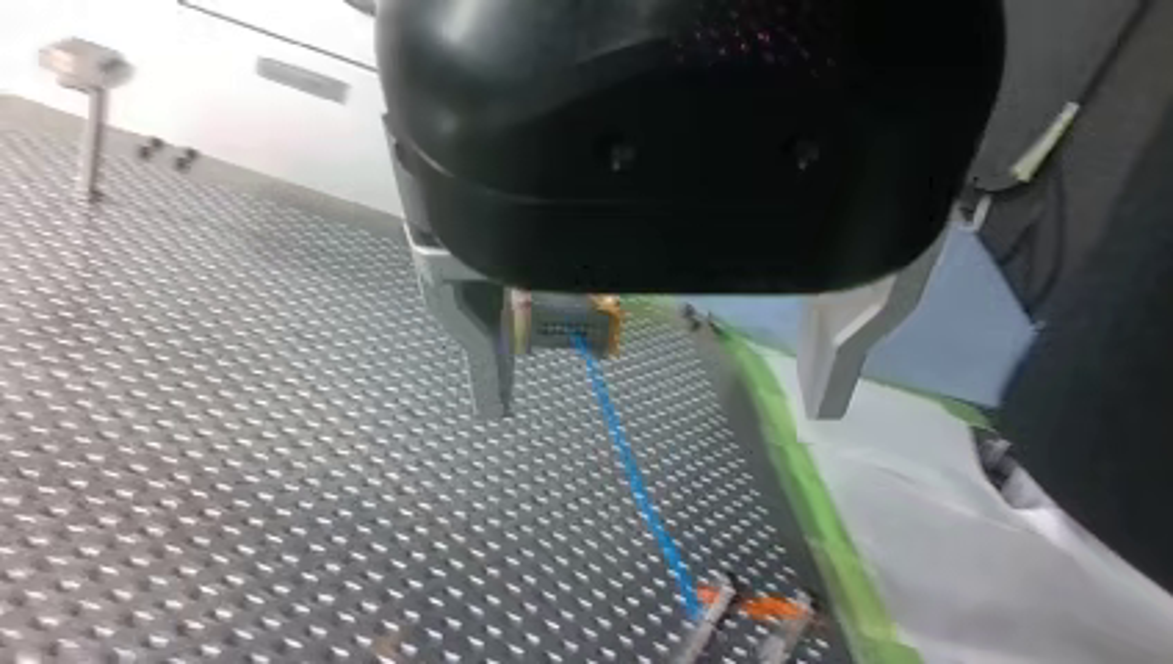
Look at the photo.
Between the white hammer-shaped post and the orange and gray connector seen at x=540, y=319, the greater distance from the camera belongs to the white hammer-shaped post.
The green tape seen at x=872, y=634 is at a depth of 517 mm.
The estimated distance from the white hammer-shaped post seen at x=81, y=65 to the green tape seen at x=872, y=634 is 616 mm.
